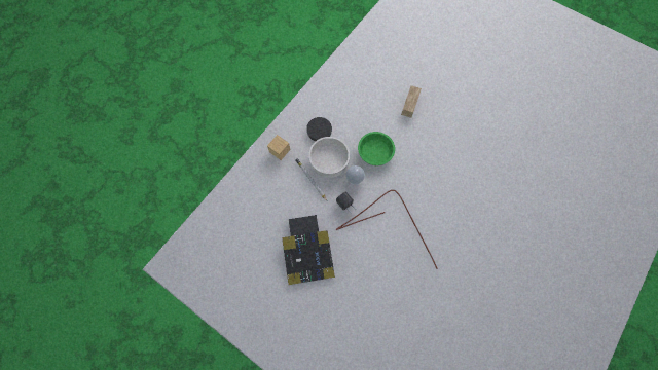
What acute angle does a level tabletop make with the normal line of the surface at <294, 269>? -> about 80°
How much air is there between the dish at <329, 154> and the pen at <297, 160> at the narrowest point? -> about 1.3 centimeters
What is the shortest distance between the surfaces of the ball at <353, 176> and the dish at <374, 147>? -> about 1.9 centimeters
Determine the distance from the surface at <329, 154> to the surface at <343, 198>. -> about 11.5 centimeters
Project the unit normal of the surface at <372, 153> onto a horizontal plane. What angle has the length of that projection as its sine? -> about 0°
